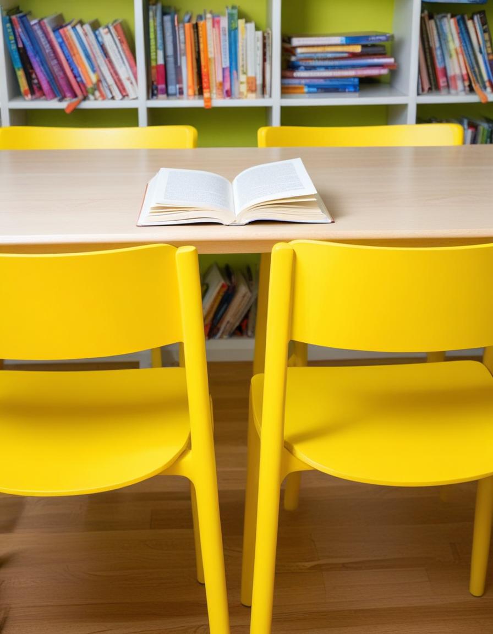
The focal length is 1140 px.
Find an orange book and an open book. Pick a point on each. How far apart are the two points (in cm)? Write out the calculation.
Orange book: pixel (204, 63), depth ≈ 282.0 cm
Open book: pixel (234, 196), depth ≈ 193.9 cm
Offset across the image ≈ 43.0 cm
Depth offset = 282.0 − 193.9 = 88.1 cm
Straight-line distance = √(offset across the image² + depth offset²) = √(43.0² + 88.1²) = 98.0 cm
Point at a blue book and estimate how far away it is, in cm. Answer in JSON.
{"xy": [233, 49], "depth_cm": 282.1}
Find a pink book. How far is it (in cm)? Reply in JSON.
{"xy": [57, 50], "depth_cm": 281.1}
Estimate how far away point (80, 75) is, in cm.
282.7
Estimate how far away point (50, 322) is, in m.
1.650
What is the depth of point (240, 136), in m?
3.097
